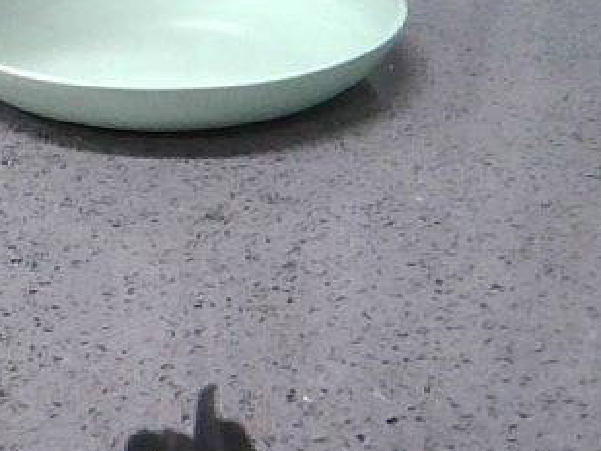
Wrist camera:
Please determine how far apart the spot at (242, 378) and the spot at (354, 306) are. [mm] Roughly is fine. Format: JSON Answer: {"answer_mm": 44}
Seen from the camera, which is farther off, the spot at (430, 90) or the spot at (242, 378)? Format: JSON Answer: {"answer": "spot at (430, 90)"}
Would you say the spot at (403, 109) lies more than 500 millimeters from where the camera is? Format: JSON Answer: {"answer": false}
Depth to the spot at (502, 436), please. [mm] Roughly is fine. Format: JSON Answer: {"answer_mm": 221}
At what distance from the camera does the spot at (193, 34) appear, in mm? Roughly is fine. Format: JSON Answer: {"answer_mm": 433}
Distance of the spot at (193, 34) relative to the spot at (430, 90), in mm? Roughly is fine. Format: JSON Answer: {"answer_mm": 111}
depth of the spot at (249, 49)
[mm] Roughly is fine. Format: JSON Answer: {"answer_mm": 417}
